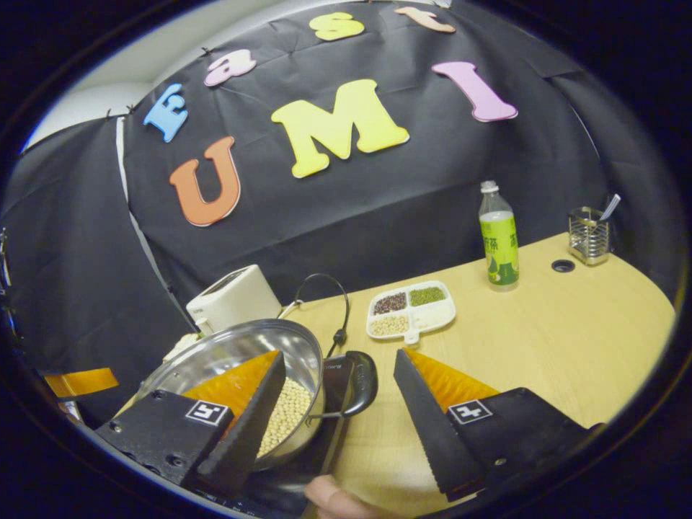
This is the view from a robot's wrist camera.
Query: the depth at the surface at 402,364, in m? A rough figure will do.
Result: 0.13 m.
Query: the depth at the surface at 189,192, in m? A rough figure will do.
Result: 0.68 m.
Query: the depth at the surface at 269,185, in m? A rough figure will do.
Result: 0.66 m.
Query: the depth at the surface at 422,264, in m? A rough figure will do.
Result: 0.67 m.
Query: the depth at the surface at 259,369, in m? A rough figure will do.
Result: 0.11 m.
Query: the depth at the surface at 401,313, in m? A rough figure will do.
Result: 0.41 m.
